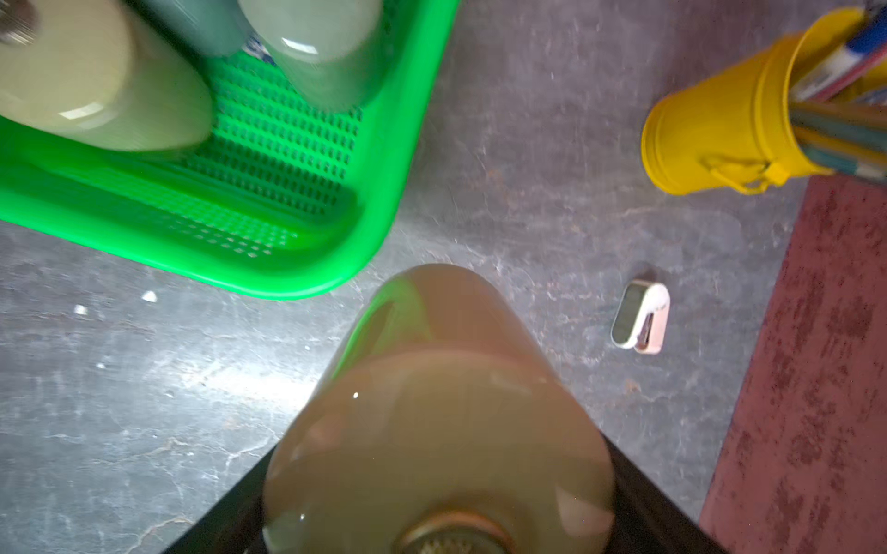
[request] Of the two sideways gaps around the small white gadget at pixel (640, 317), is the gap to the left border the smaller one?
A) yes
B) no
[reply] B)
[request] A robot reported the tan glazed cylindrical tea canister at pixel (433, 407) as the less distant object compared with the small white gadget at pixel (640, 317). Was that report accurate?
A) no
B) yes
[reply] B)
[request] Advising a photographer using on-camera flash on two matching objects: which risks being overexposed, the tan glazed cylindrical tea canister at pixel (433, 407) or the small white gadget at pixel (640, 317)?
A) the small white gadget
B) the tan glazed cylindrical tea canister
[reply] B)
[request] To keep the small white gadget at pixel (640, 317) from colliding with the tan glazed cylindrical tea canister at pixel (433, 407), which sideways direction in the image should it not be moved, right or left?
A) left
B) right
[reply] A)
